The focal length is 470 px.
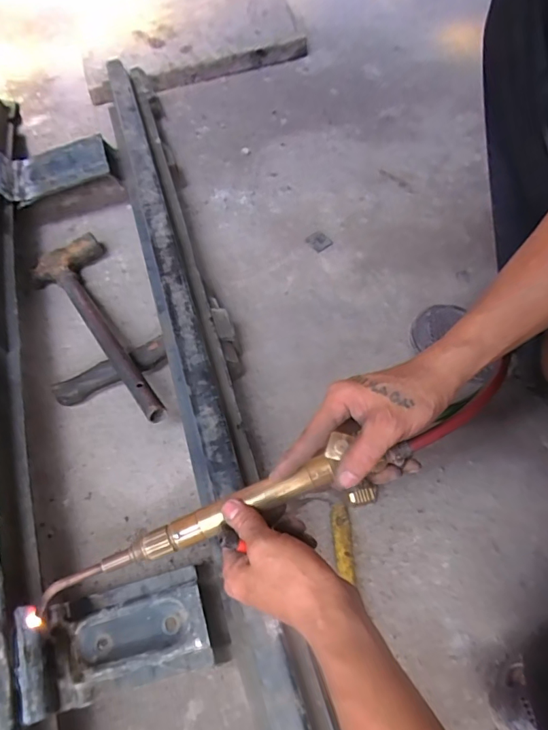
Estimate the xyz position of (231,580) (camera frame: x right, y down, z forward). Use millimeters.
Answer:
(-33, 166, 342)

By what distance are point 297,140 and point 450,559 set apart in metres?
0.759

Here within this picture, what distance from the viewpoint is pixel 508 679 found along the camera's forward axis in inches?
17.29

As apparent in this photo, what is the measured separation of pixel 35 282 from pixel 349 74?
0.741 metres

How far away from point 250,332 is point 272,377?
7.9 cm

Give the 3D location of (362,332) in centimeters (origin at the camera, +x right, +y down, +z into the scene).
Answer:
(12.5, -4.3, 70.3)

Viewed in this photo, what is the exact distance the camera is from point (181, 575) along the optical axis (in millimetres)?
436

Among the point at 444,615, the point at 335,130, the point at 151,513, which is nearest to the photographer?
the point at 444,615

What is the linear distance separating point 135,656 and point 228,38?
3.652 ft

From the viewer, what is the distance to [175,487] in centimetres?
57.1

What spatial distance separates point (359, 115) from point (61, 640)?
980 mm

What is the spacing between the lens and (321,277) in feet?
2.453

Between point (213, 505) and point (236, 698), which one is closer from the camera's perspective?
point (213, 505)

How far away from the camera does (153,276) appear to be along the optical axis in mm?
677

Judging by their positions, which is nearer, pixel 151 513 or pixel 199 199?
pixel 151 513

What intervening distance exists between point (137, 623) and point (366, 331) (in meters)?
0.485

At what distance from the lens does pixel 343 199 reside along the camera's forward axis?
843mm

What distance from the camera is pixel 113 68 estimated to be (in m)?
0.886

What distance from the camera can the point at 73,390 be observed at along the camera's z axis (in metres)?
0.617

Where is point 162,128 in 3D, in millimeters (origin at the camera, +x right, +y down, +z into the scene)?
(-210, -432, 939)

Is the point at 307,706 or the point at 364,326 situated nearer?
the point at 307,706

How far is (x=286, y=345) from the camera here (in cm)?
69.3

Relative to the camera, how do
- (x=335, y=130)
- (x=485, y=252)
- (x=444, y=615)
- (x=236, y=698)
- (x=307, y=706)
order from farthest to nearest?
(x=335, y=130)
(x=485, y=252)
(x=444, y=615)
(x=236, y=698)
(x=307, y=706)
